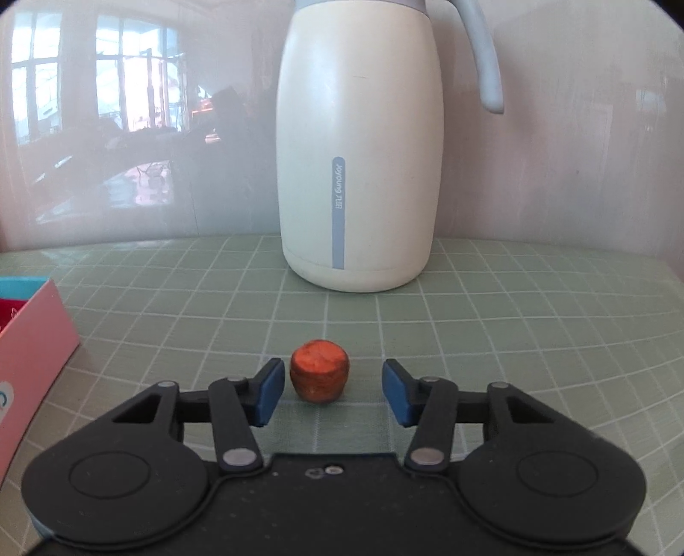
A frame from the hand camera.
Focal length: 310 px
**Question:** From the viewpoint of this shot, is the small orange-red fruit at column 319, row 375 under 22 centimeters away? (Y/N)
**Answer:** Y

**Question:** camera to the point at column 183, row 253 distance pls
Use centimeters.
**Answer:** 29.0

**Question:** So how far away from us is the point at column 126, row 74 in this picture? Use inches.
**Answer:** 9.7

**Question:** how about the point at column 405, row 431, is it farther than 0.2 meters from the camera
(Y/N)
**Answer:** N

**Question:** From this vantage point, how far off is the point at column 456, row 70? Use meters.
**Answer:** 0.242

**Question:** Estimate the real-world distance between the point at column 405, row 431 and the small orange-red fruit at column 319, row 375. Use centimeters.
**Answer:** 5.0

